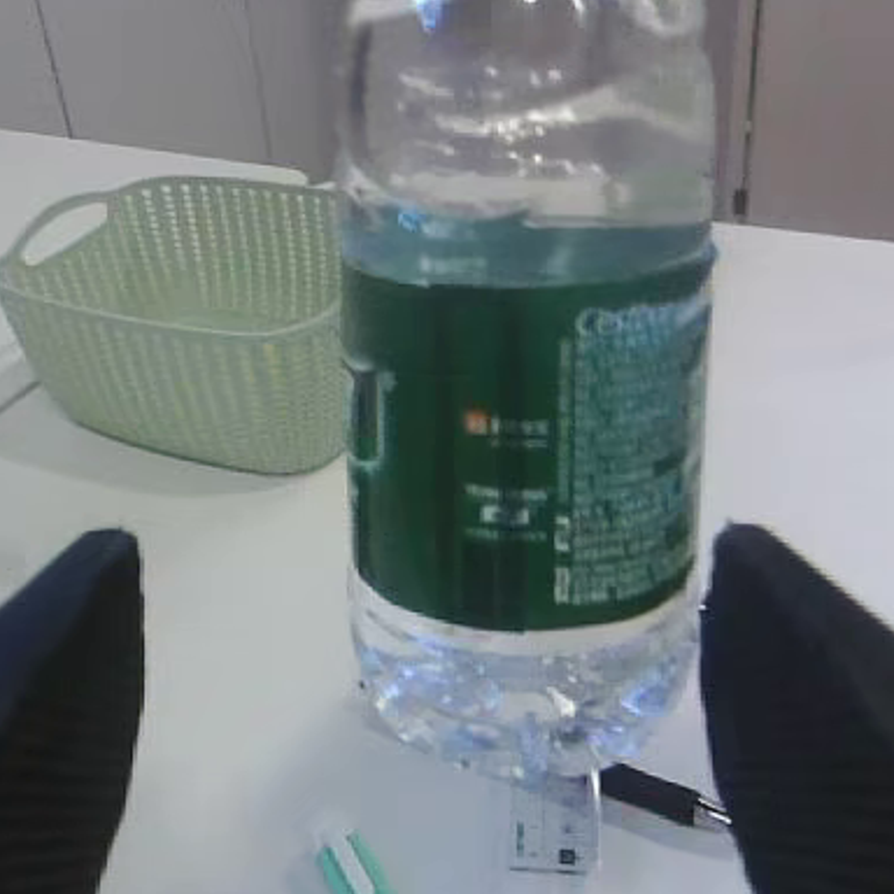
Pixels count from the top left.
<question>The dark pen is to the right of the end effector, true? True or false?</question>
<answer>True</answer>
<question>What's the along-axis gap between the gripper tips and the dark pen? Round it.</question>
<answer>Looking down the gripper's axis, the fingertips are behind the dark pen by 8 inches.</answer>
